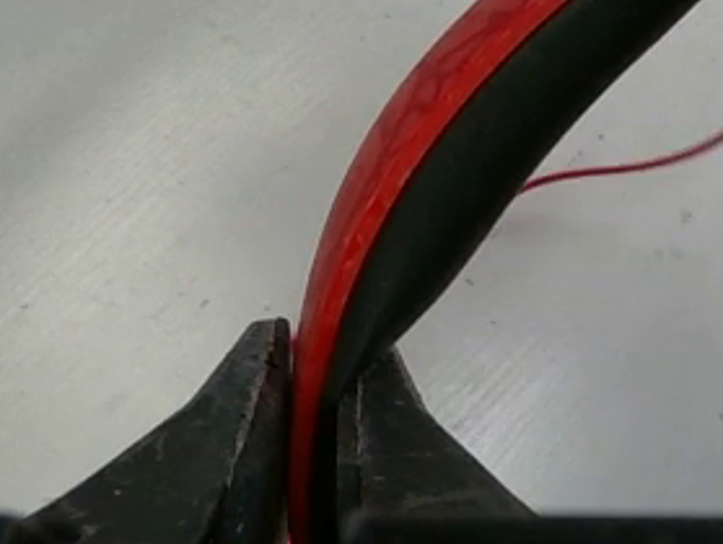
ok so the spot at (x=612, y=371) and the spot at (x=203, y=532), which one is further away from the camera in this shot
The spot at (x=612, y=371) is further away.
Say how far the spot at (x=656, y=260) is from the spot at (x=439, y=211).
Close to 12 inches.
Camera-wise, the spot at (x=656, y=260) or the spot at (x=47, y=213), which is closer?
The spot at (x=47, y=213) is closest.
Between the spot at (x=439, y=211) and the spot at (x=107, y=29), which is nearer the lens?
The nearer one is the spot at (x=439, y=211).
